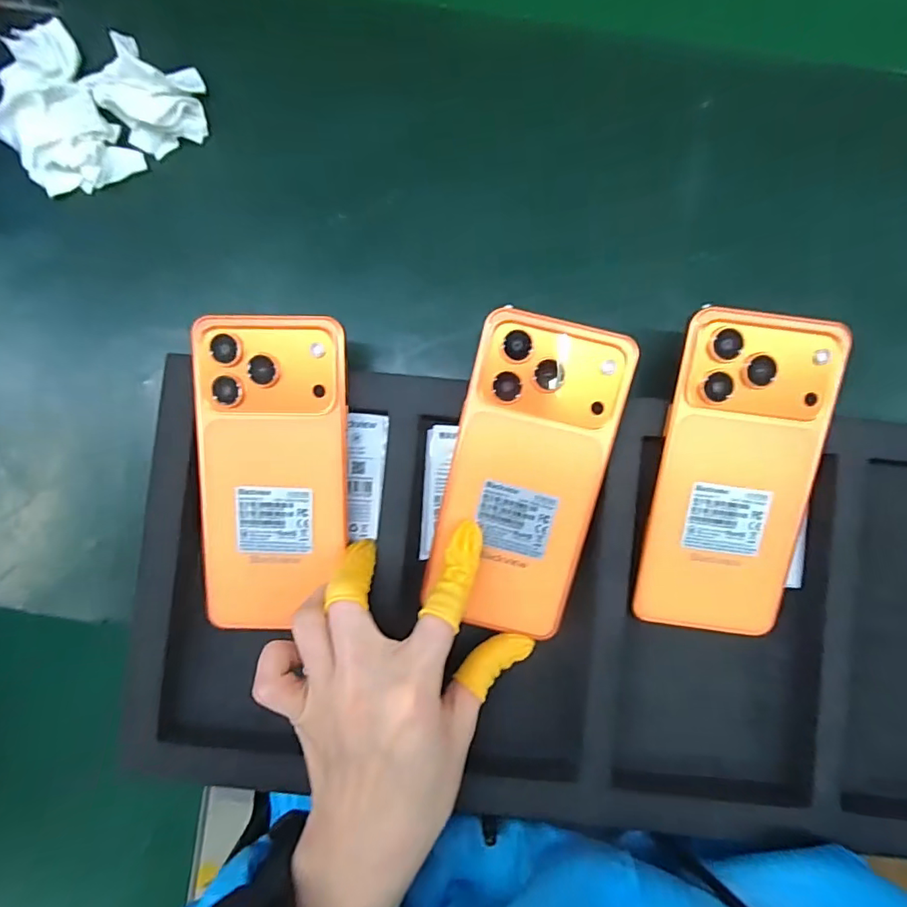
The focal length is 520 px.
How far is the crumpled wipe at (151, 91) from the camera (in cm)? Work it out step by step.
Edges: (84, 77), (202, 143)
True size across the line of sight ≈ 7.6 cm
Apparent size = sqrt((202 - 84)^2 + (143 - 77)^2) = 135 px
Depth = focal length * true size / apparent size = 520 * 7.6 / 135 = 29.3 cm
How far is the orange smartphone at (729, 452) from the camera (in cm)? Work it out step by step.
Edges: (775, 314), (703, 631)
True size across the line of sight ≈ 16.4 cm
Apparent size = sqrt((775 - 703)^2 + (631 - 314)^2) = 325 px
Depth = focal length * true size / apparent size = 520 * 16.4 / 325 = 26.2 cm
